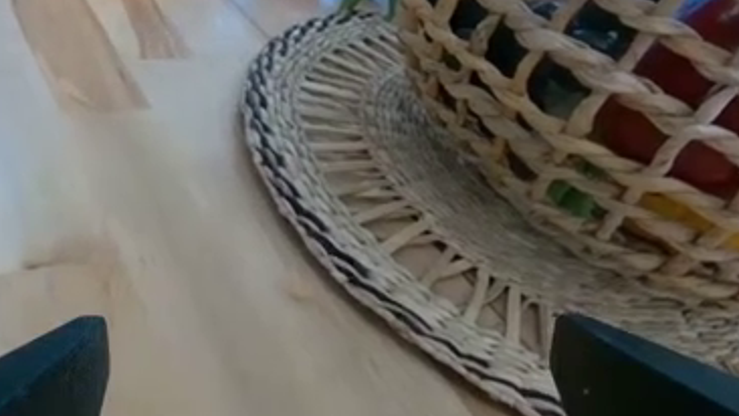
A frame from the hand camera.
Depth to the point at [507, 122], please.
259 millimeters from the camera.
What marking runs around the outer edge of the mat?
A dark, braided-looking band runs along its rim.
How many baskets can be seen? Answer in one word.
One
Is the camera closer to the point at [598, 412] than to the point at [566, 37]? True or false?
true
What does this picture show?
An open-weave basket holding colorful items sits on a round woven mat on a pale wooden surface, with two dark gripper tips at the lower edges.
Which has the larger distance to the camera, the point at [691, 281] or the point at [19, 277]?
The point at [691, 281] is further away.
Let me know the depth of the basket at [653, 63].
Its depth is about 220 millimeters.
